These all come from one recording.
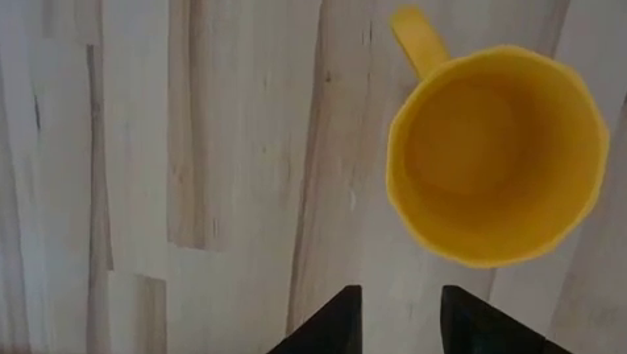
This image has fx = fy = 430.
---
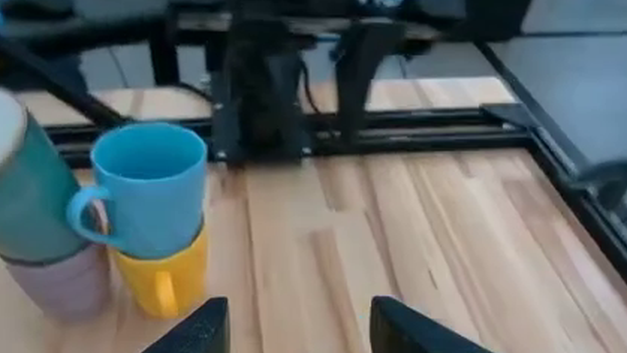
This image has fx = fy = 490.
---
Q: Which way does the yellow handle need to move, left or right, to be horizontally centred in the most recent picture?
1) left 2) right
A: 2) right
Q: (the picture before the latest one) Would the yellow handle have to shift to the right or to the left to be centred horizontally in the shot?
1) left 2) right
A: 1) left
